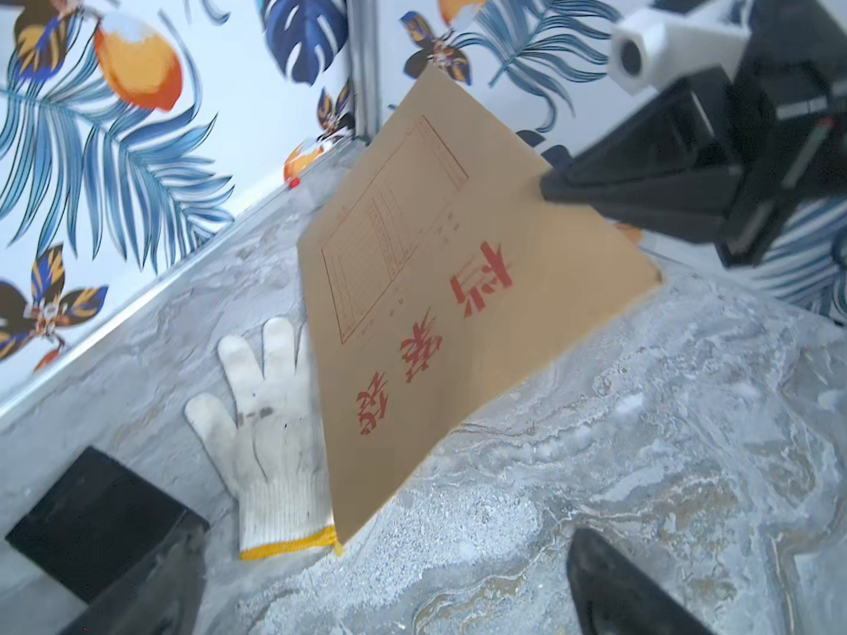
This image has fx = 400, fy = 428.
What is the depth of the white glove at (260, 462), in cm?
35.3
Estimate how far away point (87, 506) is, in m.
0.280
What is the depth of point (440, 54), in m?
0.567
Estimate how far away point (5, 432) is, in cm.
35.1
